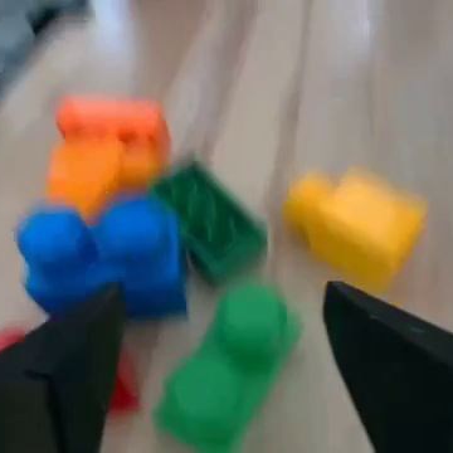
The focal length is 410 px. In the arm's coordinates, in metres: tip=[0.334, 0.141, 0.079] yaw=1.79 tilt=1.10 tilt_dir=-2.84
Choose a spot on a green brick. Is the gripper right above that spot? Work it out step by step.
Green brick: at (218, 385)
Going straight down, the gripper lands at: (240, 365)
Gap right in the image ≈ -0.008 m
Gap up in the image ≈ -0.007 m
Image right, in the arm's axes = (cos(yaw), sin(yaw)) = (cos(1.79), sin(1.79)) = (-0.217, 0.976)
Image up, in the arm's axes = (-sin(yaw), cos(yaw)) = (-0.976, -0.217)
Move = gap right · image right + gap up · image up = -0.008 · (-0.217, 0.976) + (-0.007) · (-0.976, -0.217) = (0.009, -0.006) m
Goal = tip + move = (0.334, 0.141) + (0.009, -0.006) = (0.343, 0.135) m
Length of the move = √(0.009² + (-0.006)²) = 0.011 m
Lined up (within 0.02 m)? 0.011 < 0.02, so yes
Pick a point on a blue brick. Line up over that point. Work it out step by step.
Blue brick: at (81, 257)
Going straight down, the gripper lands at: (240, 365)
Gap right in the image ≈ -0.055 m
Gap up in the image ≈ 0.035 m
Image right, in the arm's axes = (cos(yaw), sin(yaw)) = (cos(1.79), sin(1.79)) = (-0.217, 0.976)
Image up, in the arm's axes = (-sin(yaw), cos(yaw)) = (-0.976, -0.217)
Move = gap right · image right + gap up · image up = -0.055 · (-0.217, 0.976) + 0.035 · (-0.976, -0.217) = (-0.022, -0.061) m
Goal = tip + move = (0.334, 0.141) + (-0.022, -0.061) = (0.312, 0.080) m
Length of the move = √((-0.022)² + (-0.061)²) = 0.065 m
Lined up before the move (within 0.02 m)? 0.065 ≥ 0.02, so no
